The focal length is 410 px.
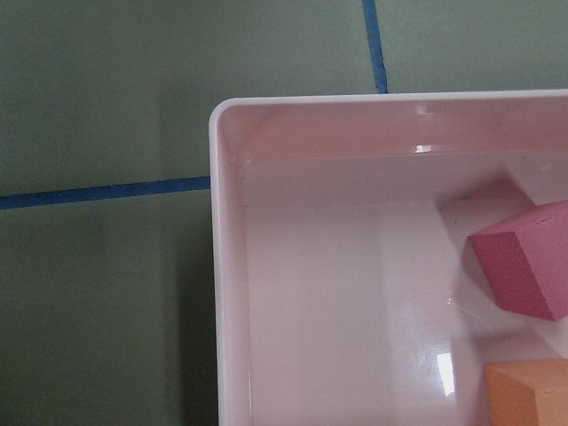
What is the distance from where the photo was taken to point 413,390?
1.010ft

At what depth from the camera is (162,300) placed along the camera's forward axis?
12.23 inches

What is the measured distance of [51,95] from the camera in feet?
1.062

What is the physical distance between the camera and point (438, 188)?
0.324 metres

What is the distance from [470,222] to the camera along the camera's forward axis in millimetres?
322

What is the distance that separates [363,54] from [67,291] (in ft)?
0.970

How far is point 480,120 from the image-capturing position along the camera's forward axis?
26.1cm

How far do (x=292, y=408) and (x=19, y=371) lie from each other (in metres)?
0.203

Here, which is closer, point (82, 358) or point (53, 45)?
point (82, 358)

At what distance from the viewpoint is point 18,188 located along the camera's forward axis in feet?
1.035

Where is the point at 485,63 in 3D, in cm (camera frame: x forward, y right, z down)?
(33.8, 16.5, -12.5)

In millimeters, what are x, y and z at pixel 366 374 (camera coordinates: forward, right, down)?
(308, 62, 118)

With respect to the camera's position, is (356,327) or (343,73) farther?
(343,73)

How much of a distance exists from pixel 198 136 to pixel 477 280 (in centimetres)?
24.4

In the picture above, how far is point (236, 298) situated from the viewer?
257 mm

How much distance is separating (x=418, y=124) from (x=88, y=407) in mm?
306

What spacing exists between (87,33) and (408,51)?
26.0 centimetres

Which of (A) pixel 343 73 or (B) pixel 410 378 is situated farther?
(A) pixel 343 73

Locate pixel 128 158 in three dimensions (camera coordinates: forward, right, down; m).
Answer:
(0.321, -0.121, -0.044)

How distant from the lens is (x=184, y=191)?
1.047 feet

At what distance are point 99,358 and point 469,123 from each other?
307 millimetres
